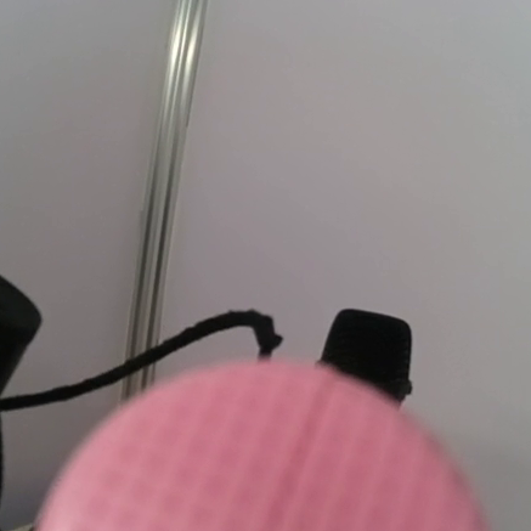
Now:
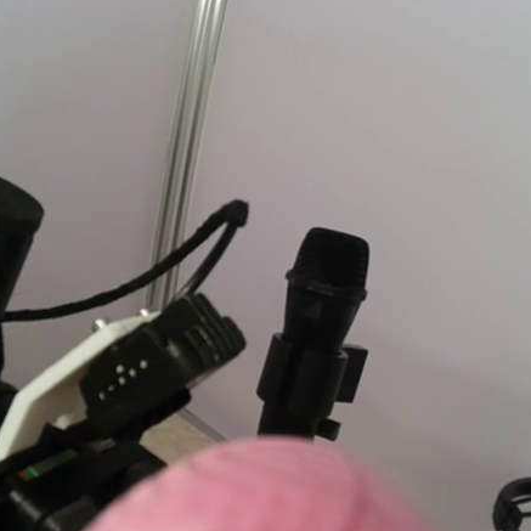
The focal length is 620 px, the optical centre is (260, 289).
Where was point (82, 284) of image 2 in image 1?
[55, 370]
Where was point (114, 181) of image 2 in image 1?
[87, 256]
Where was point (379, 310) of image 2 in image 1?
hidden
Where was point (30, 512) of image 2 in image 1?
out of view
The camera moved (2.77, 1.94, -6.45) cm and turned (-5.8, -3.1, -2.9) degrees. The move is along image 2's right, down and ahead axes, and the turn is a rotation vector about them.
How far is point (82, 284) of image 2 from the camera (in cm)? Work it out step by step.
Match in image 1: (55, 370)
Lens distortion: too large to triangulate
Depth ≈ 84.0 cm
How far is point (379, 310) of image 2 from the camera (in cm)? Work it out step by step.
Match in image 1: hidden, so can't triangulate
Depth ≈ 70.5 cm
